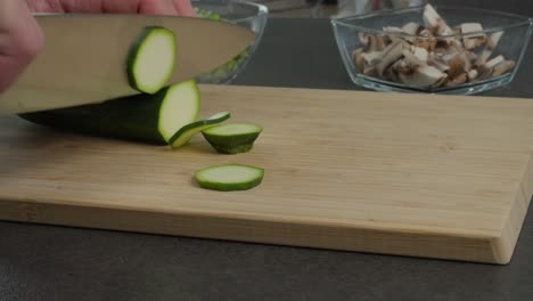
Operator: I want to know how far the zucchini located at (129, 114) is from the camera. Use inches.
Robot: 46.0 inches
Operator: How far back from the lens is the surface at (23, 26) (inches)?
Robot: 38.0 inches
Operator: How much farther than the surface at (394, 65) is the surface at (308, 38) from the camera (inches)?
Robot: 11.3 inches
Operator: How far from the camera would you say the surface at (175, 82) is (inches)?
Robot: 46.5 inches
